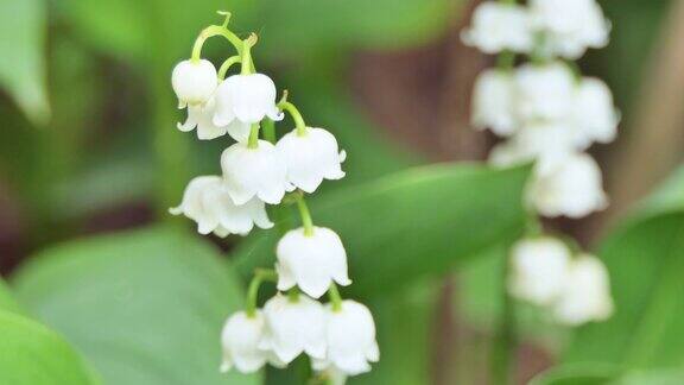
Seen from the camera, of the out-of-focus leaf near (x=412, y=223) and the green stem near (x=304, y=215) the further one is the out-of-focus leaf.
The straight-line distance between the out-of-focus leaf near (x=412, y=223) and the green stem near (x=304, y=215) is 0.061 m.
